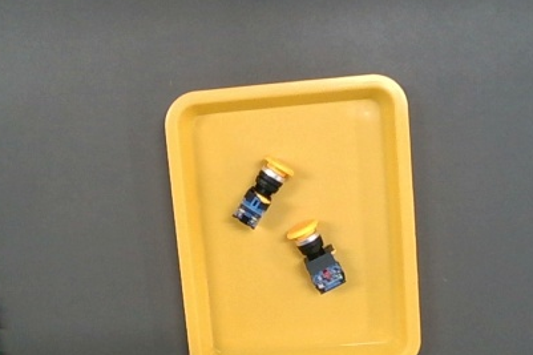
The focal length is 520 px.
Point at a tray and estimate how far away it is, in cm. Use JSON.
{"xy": [257, 317], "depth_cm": 61.7}
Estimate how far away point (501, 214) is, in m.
0.58
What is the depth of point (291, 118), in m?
0.59
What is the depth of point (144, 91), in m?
0.60
